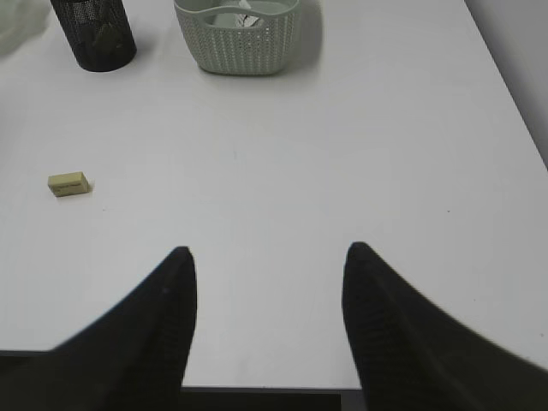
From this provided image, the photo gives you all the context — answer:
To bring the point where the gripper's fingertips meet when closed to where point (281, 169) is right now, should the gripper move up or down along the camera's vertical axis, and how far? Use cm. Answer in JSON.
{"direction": "up", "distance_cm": 4.7}

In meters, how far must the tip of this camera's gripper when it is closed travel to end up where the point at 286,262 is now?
0.249

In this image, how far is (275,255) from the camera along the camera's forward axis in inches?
14.62

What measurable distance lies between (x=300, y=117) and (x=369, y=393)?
40.0 cm

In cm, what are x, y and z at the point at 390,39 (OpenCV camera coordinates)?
(15.3, -20.0, 56.3)

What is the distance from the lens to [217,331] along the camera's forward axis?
33.2 cm

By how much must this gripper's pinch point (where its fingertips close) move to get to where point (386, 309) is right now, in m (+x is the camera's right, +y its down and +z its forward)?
(0.024, -0.001, -0.035)

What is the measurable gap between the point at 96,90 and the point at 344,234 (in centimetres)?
35.1

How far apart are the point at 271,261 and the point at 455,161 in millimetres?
218

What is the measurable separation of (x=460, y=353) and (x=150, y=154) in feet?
1.376

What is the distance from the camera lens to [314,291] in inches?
13.78

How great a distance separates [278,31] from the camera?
473mm

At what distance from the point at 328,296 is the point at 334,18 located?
16.41 inches

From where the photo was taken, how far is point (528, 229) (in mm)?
382

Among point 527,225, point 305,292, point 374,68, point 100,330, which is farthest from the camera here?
point 374,68

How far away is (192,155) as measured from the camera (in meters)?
0.447

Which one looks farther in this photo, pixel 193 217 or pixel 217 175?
pixel 217 175

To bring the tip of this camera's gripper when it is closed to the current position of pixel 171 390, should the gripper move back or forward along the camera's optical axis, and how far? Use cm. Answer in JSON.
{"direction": "back", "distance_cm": 2.6}

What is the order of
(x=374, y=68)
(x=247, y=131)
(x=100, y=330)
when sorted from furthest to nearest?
(x=374, y=68) > (x=247, y=131) > (x=100, y=330)

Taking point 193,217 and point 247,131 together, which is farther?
point 247,131

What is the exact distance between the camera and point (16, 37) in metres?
0.584

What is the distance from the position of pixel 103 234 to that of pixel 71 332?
0.296ft

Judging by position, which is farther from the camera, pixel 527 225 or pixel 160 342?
pixel 527 225

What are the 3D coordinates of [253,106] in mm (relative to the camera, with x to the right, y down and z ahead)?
(-26, -98, 492)

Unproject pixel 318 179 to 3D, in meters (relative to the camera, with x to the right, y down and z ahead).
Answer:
(0.042, -0.011, 0.423)

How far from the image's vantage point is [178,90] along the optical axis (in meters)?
0.513

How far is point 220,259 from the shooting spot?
1.217 ft
